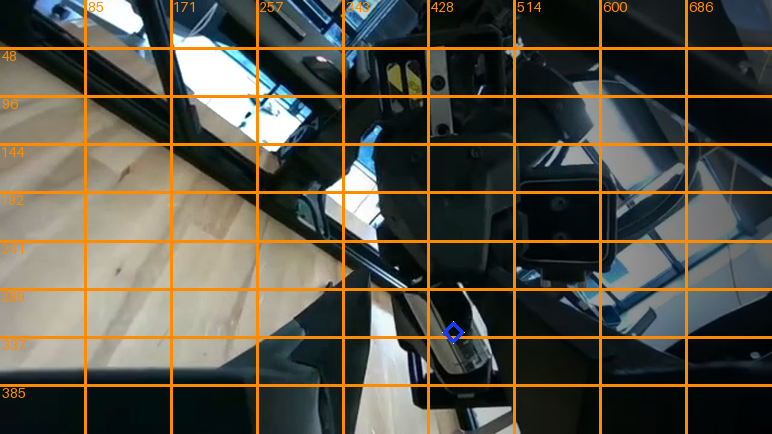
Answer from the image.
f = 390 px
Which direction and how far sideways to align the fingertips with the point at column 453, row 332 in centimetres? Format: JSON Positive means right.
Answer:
{"right_cm": 0.8}
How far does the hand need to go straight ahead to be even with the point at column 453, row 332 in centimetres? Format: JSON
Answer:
{"answer_cm": 0.6}
